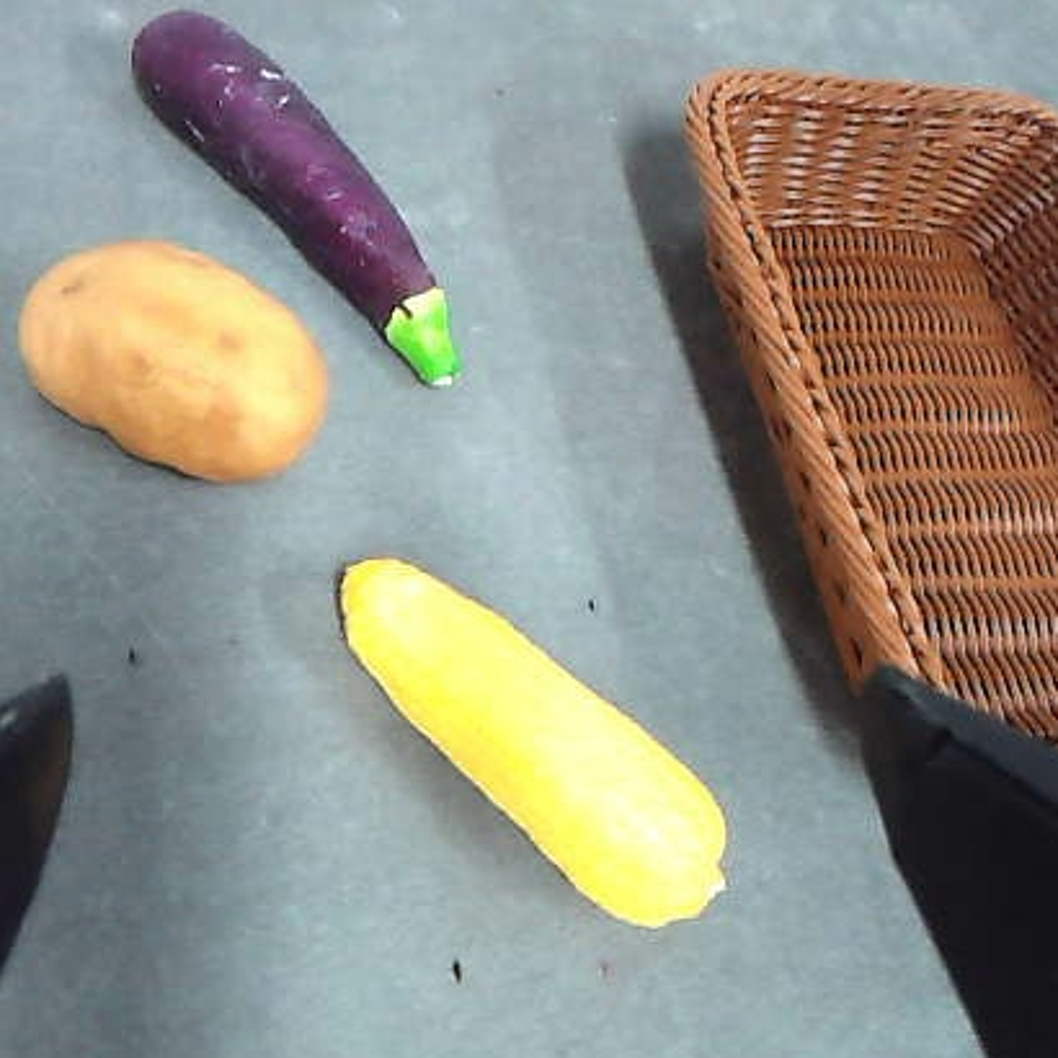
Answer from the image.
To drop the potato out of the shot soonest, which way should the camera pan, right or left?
Right
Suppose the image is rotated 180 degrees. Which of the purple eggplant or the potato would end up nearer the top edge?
The potato
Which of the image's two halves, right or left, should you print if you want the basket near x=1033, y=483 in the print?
Right
